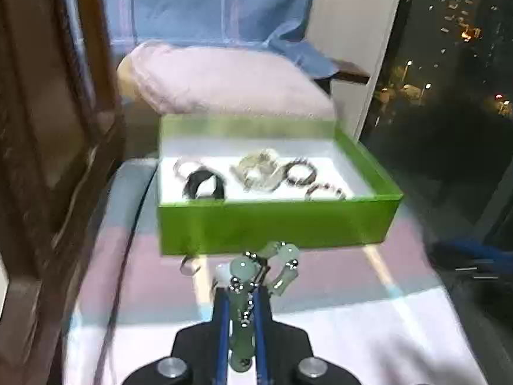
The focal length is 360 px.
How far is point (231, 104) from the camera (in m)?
0.56
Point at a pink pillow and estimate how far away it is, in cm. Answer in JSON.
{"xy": [178, 79], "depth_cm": 58.9}
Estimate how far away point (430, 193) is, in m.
1.08
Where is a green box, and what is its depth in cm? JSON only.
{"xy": [227, 226], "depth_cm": 36.9}
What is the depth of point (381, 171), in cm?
43.7
